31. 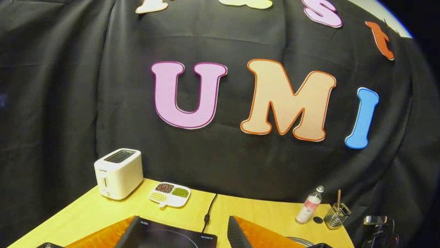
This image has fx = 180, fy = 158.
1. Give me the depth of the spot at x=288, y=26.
0.631 m
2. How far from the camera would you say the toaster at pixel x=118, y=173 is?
0.507 m
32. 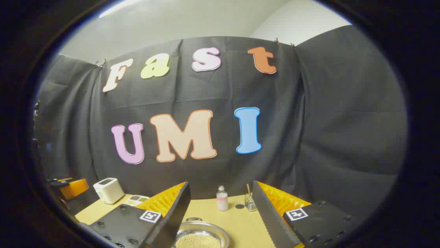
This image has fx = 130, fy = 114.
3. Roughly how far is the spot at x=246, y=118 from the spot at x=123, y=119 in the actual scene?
0.871 m
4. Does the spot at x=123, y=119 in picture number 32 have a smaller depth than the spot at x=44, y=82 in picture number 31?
No
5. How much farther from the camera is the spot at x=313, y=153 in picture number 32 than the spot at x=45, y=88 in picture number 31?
0.212 m
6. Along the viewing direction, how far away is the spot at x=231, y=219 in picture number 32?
0.470 m
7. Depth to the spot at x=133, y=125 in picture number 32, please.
0.704 m
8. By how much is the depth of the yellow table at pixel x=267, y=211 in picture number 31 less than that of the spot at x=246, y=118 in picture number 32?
0.173 m
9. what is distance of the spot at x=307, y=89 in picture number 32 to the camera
0.734 m
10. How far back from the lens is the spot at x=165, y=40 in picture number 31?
0.681 m
